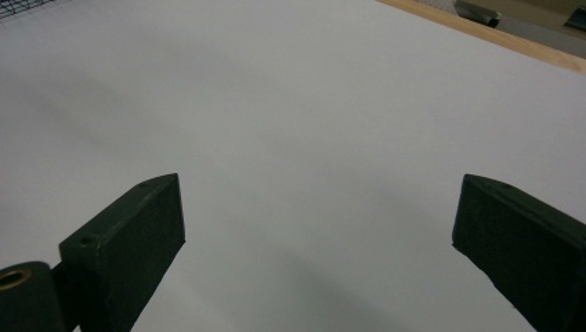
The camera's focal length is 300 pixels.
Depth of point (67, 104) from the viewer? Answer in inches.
8.1
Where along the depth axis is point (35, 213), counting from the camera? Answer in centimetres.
15.3
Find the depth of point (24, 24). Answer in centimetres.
26.1
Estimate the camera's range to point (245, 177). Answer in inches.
7.1
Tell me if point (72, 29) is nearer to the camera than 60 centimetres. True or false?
true
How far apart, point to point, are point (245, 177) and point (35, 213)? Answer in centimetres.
10.9
